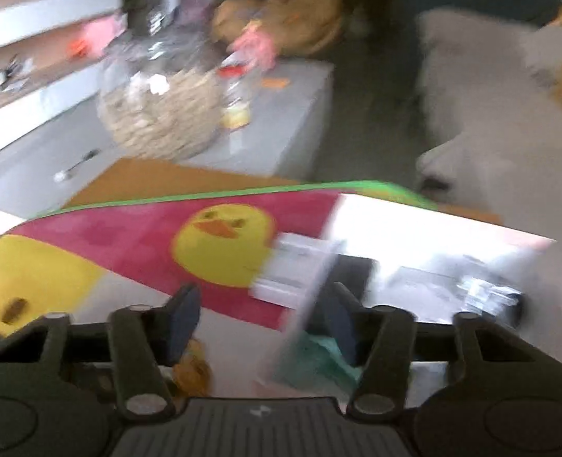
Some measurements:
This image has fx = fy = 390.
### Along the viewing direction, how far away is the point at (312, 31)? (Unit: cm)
Looks like 186.4 centimetres.

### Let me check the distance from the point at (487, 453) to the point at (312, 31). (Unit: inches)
About 83.3 inches, straight-line.

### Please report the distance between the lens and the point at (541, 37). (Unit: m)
The depth is 1.442 metres.

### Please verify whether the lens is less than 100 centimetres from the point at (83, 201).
Yes.

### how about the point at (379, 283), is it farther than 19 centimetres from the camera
Yes.

